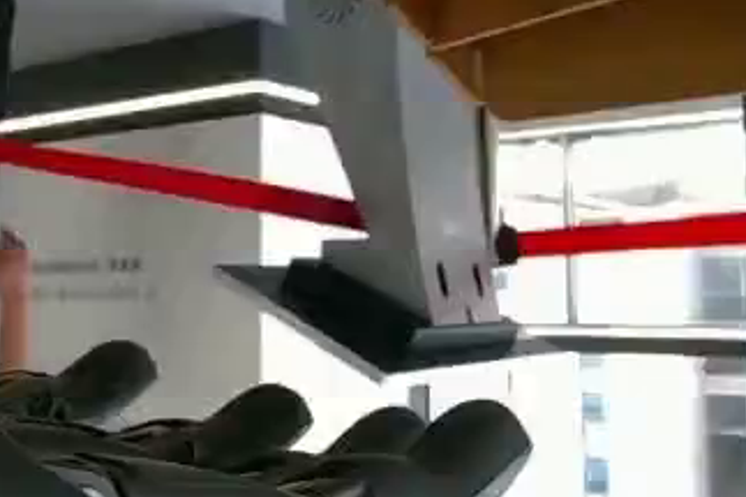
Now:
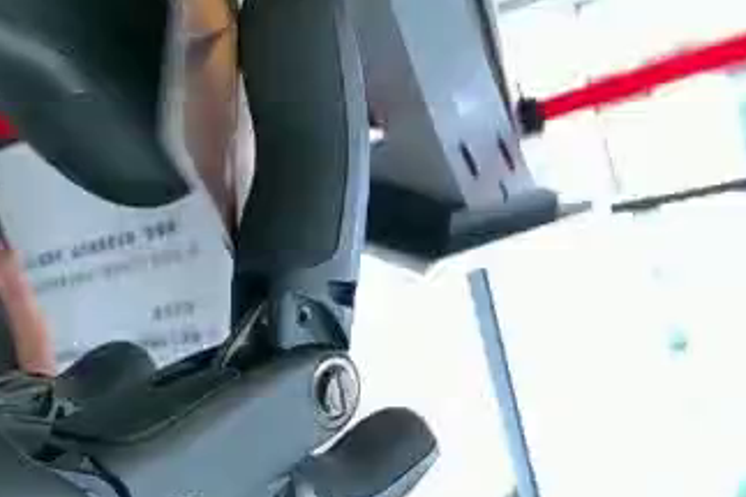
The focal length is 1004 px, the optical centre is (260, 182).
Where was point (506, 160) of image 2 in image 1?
[477, 286]
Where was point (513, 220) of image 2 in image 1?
[470, 349]
